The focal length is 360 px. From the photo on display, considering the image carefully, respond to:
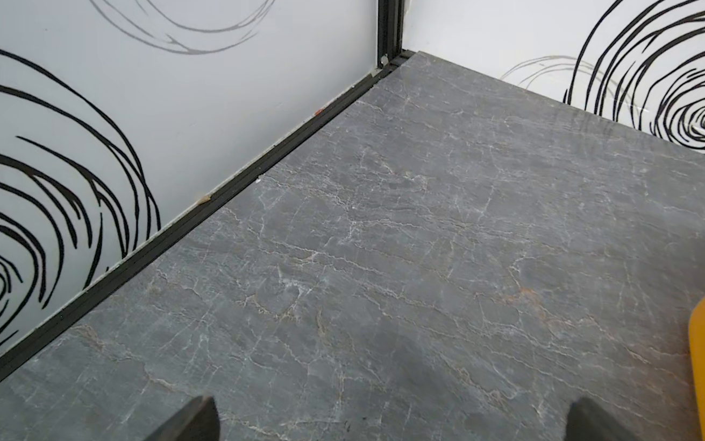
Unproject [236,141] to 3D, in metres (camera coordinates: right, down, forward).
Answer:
(-0.127, -0.084, 0.419)

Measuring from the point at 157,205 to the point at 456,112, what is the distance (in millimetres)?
339

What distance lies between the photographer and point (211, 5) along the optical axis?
13.11 inches

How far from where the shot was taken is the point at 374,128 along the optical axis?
16.10 inches

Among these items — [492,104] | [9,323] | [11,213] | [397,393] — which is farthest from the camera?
[492,104]

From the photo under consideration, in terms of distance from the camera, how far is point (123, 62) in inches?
11.85

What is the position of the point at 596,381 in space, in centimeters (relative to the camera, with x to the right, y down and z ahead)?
(16.7, 10.3, 23.3)

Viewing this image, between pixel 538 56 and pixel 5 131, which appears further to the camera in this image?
pixel 538 56

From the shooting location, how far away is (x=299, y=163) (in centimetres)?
37.6

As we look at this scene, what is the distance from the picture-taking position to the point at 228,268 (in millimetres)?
302

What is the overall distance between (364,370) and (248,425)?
0.247ft

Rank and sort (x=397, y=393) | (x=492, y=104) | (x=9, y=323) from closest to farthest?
(x=397, y=393)
(x=9, y=323)
(x=492, y=104)

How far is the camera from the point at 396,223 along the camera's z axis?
1.064 feet

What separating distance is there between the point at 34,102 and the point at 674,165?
579 millimetres

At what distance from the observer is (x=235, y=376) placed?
25.1 centimetres

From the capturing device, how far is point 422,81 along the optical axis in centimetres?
47.0

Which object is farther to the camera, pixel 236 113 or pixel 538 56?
pixel 538 56

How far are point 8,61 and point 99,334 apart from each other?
175 mm

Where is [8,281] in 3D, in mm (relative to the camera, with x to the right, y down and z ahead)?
(-257, 42, 306)

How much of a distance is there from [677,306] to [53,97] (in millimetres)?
490

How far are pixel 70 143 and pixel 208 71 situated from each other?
0.13 metres

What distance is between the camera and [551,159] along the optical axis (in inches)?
14.61
